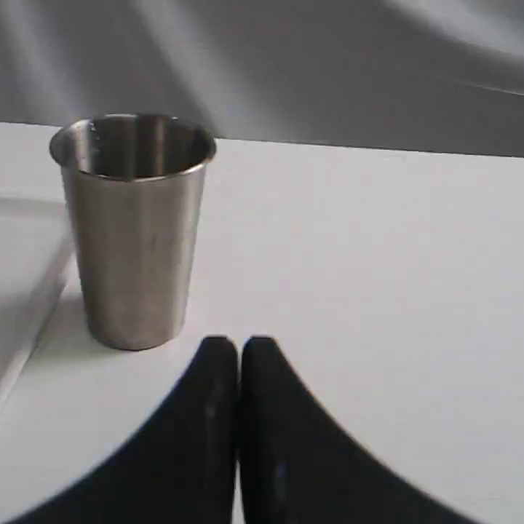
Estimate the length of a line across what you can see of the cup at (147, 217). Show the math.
Actual size ≈ 13.5 cm
Edges: (125, 114), (173, 337)
Size in pixels = √((173 - 125)² + (337 - 114)²) = 228 px
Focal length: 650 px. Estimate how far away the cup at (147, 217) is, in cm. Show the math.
Distance = focal length · actual size / size in pixels = 650 · 13.5 / 228 = 38.5 cm
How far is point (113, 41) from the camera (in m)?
0.88
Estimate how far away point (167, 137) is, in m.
0.38
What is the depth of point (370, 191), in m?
0.60
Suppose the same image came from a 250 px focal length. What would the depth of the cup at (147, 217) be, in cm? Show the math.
Distance = focal length · actual size / size in pixels = 250 · 13.5 / 228 = 14.8 cm
